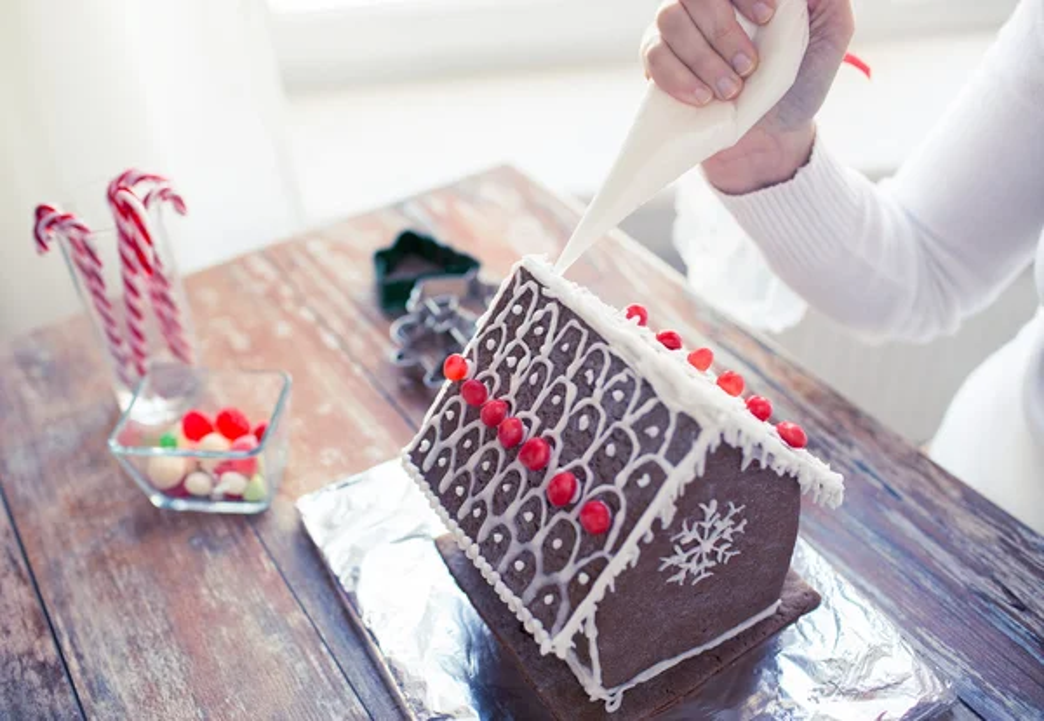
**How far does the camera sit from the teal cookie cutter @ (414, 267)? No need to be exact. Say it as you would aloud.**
one thousand one hundred forty-six millimetres

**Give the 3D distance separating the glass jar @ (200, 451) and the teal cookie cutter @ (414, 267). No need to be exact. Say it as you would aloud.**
two hundred seventy-five millimetres

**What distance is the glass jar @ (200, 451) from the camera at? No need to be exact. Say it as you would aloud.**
nine hundred thirty-seven millimetres

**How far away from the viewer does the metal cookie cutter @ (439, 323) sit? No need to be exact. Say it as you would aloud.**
one thousand seventy-one millimetres

